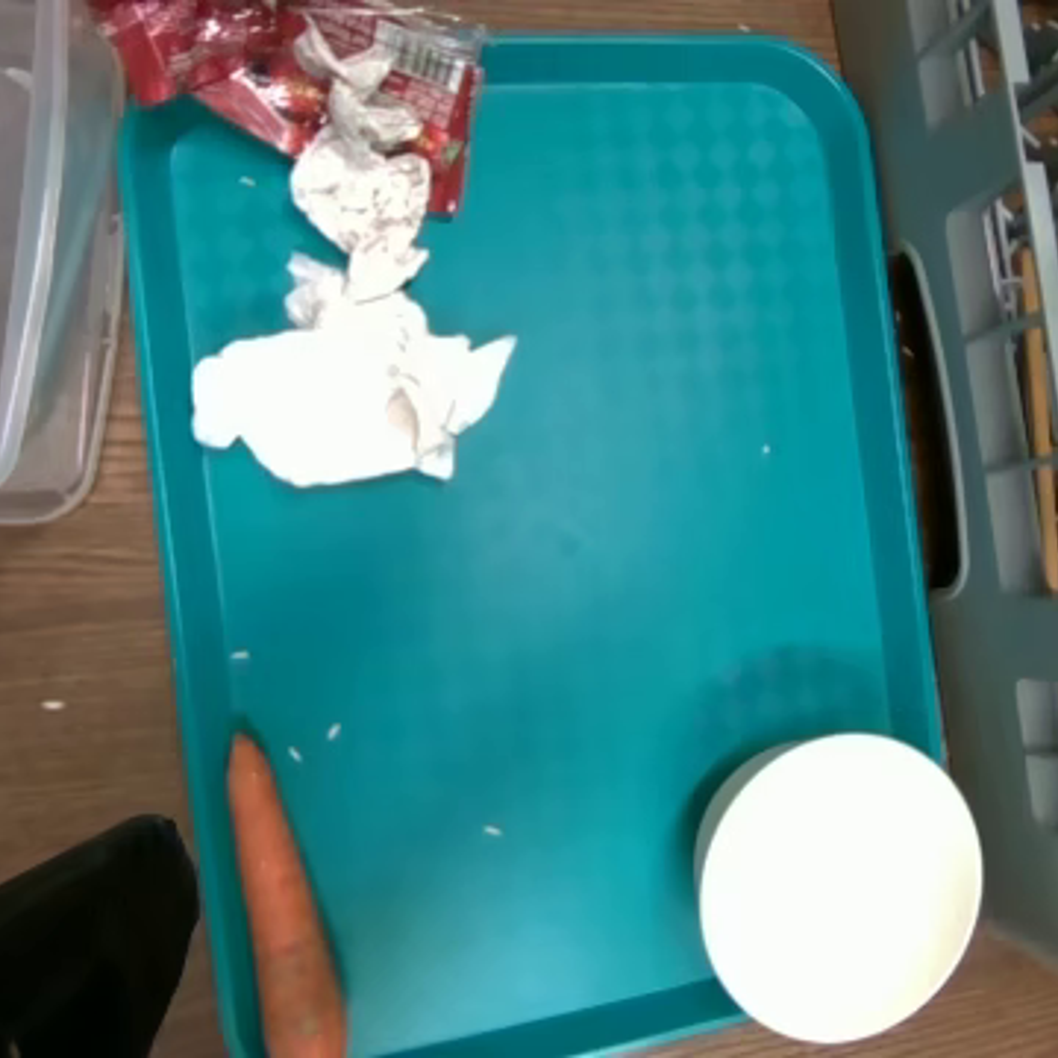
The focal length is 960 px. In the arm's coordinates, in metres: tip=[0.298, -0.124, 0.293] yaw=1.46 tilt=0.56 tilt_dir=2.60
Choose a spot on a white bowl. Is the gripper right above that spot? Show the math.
White bowl: at (839, 839)
Spot straight below the gripper: (459, 644)
Gap right in the image ≈ 0.143 m
Gap up in the image ≈ -0.073 m
Image right, in the arm's axes = (cos(yaw), sin(yaw)) = (cos(1.46), sin(1.46)) = (0.111, 0.994)
Image up, in the arm's axes = (-sin(yaw), cos(yaw)) = (-0.994, 0.111)
Move = gap right * image right + gap up * image up = 0.143 * (0.111, 0.994) + (-0.073) * (-0.994, 0.111) = (0.088, 0.134) m
Target = tip + move = (0.298, -0.124) + (0.088, 0.134) = (0.386, 0.010) m
Length of the move = sqrt(0.088^2 + 0.134^2) = 0.160 m
Lined up (within 0.02 m)? 0.160 >= 0.02, so no
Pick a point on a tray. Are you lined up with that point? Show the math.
Tray: at (565, 627)
Spot straight below the gripper: (459, 644)
Gap right in the image ≈ 0.042 m
Gap up in the image ≈ 0.008 m
Image right, in the arm's axes = (cos(yaw), sin(yaw)) = (cos(1.46), sin(1.46)) = (0.111, 0.994)
Image up, in the arm's axes = (-sin(yaw), cos(yaw)) = (-0.994, 0.111)
Move = gap right * image right + gap up * image up = 0.042 * (0.111, 0.994) + 0.008 * (-0.994, 0.111) = (-0.003, 0.043) m
Target = tip + move = (0.298, -0.124) + (-0.003, 0.043) = (0.295, -0.081) m
Length of the move = sqrt((-0.003)^2 + 0.043^2) = 0.043 m
Lined up (within 0.02 m)? 0.043 >= 0.02, so no
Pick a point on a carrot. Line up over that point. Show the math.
Carrot: at (304, 1012)
Spot straight below the gripper: (459, 644)
Gap right in the image ≈ -0.055 m
Gap up in the image ≈ -0.130 m
Image right, in the arm's axes = (cos(yaw), sin(yaw)) = (cos(1.46), sin(1.46)) = (0.111, 0.994)
Image up, in the arm's axes = (-sin(yaw), cos(yaw)) = (-0.994, 0.111)
Move = gap right * image right + gap up * image up = -0.055 * (0.111, 0.994) + (-0.130) * (-0.994, 0.111) = (0.123, -0.069) m
Target = tip + move = (0.298, -0.124) + (0.123, -0.069) = (0.421, -0.193) m
Length of the move = sqrt(0.123^2 + (-0.069)^2) = 0.141 m
Already lined up (within 0.02 m)? 0.141 >= 0.02, so no
